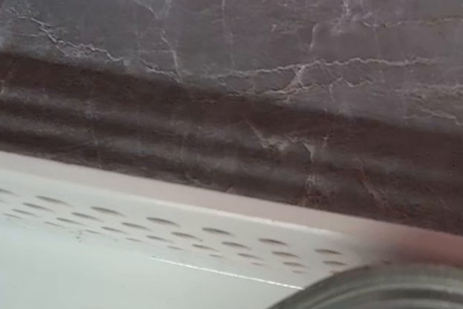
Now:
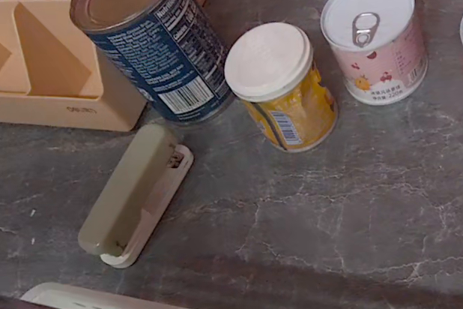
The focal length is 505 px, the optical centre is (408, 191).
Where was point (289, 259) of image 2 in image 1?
[80, 48]
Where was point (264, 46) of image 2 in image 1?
out of view
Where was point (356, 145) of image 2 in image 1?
out of view
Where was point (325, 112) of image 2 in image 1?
out of view
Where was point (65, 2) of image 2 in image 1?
out of view
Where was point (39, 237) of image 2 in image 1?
out of view
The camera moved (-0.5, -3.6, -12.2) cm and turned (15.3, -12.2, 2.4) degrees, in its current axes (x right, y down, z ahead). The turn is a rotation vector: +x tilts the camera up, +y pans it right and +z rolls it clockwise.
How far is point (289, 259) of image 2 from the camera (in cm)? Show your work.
Same point in image 1: (80, 48)
Lens distortion: small, but non-square pixels can throw off triangulation
Depth: about 37.2 cm
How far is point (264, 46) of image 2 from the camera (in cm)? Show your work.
Same point in image 1: out of view, so can't triangulate
Depth: about 37.6 cm
